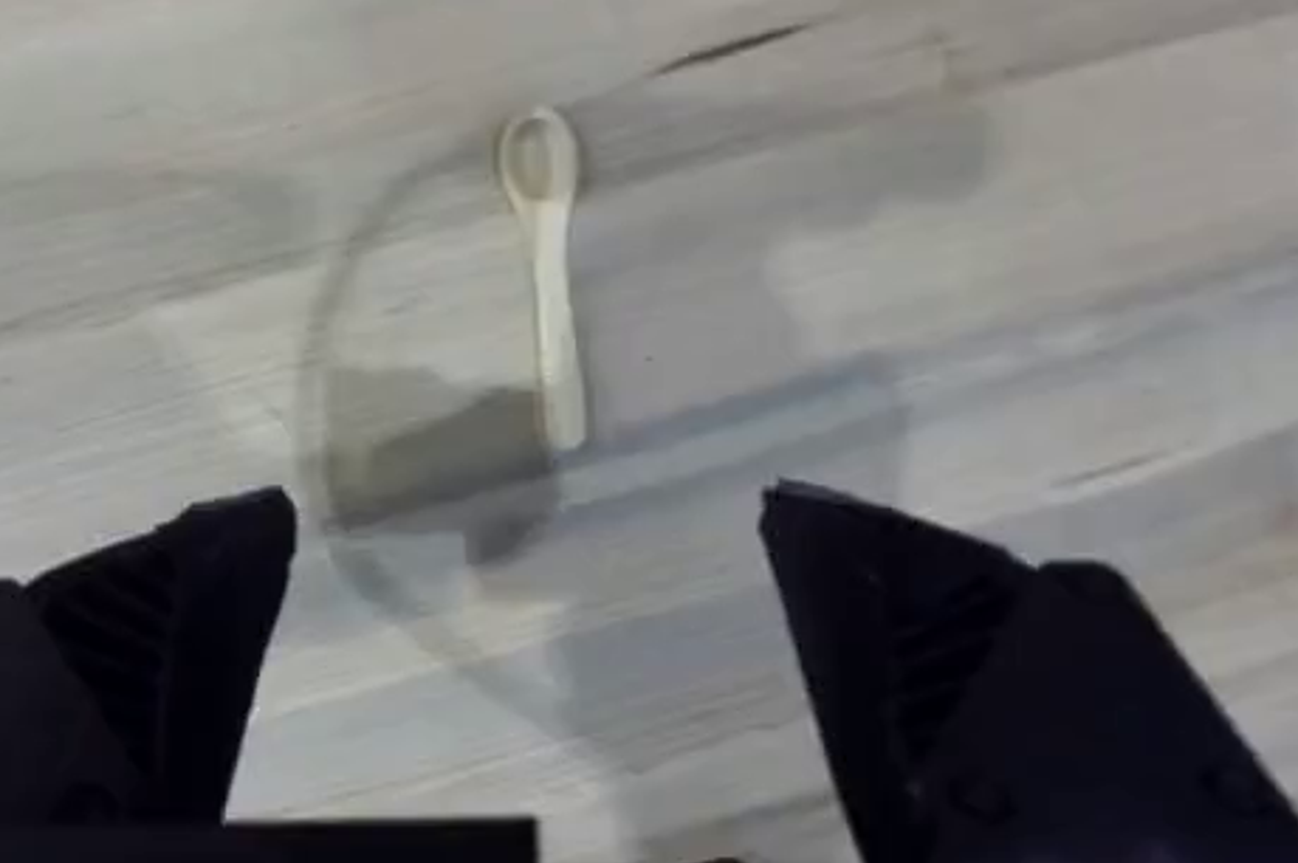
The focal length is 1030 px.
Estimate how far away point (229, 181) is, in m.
0.330
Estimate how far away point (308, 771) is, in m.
0.362
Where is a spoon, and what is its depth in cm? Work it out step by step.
Location: (537, 145)
Edge pixels: (537, 108), (545, 441)
Size in pixels = √((545 − 537)² + (441 − 108)²) = 333 px
Actual size ≈ 10.8 cm
Distance from the camera = focal length × actual size ÷ size in pixels = 1030 × 10.8 ÷ 333 = 33.4 cm
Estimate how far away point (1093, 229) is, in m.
0.350
